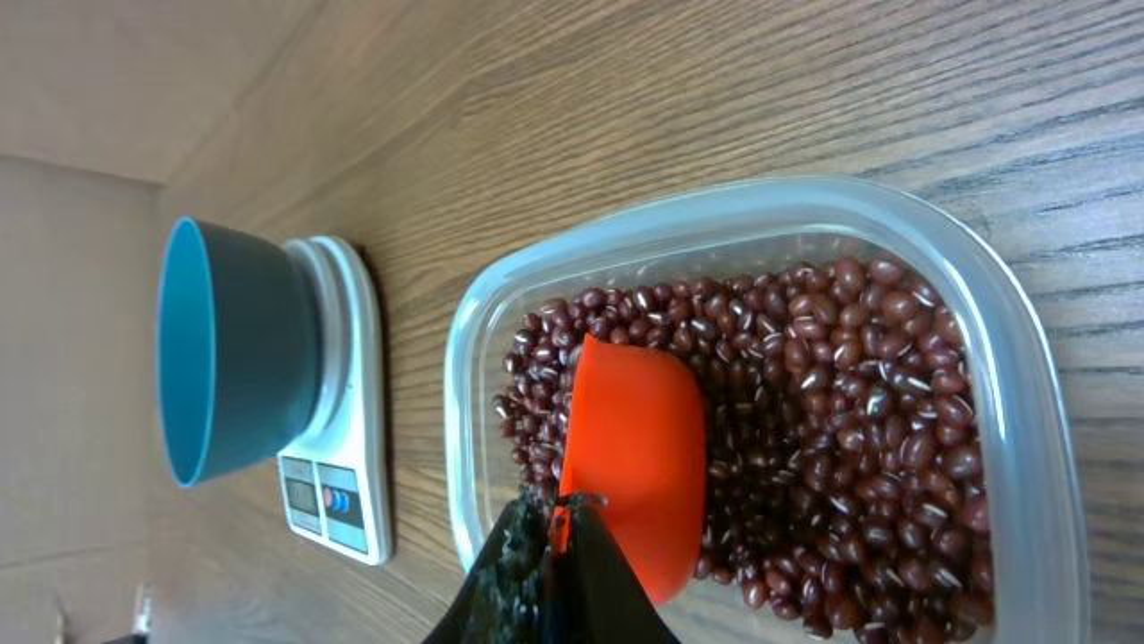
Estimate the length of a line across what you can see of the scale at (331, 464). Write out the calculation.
Real size ~ 21.5 cm
Edges: (320, 236), (338, 551)
Size in pixels = sqrt((338 - 320)**2 + (551 - 236)**2) = 316 px
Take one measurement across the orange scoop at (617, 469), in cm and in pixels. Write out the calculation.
Real size ~ 3.1 cm
Edges: (563, 462), (703, 481)
Size in pixels = sqrt((703 - 563)**2 + (481 - 462)**2) = 141 px
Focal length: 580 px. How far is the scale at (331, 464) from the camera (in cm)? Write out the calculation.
Depth = focal length * real size / size in pixels = 580 * 21.5 / 316 = 39.5 cm
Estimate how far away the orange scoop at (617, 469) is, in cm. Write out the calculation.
Depth = focal length * real size / size in pixels = 580 * 3.1 / 141 = 12.8 cm
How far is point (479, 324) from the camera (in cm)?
19.0
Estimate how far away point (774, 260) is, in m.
0.148
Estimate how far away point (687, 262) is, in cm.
15.6
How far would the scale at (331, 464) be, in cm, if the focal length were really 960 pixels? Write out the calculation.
Depth = focal length * real size / size in pixels = 960 * 21.5 / 316 = 65.3 cm
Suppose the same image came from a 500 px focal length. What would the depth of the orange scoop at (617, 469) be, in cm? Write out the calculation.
Depth = focal length * real size / size in pixels = 500 * 3.1 / 141 = 11.0 cm
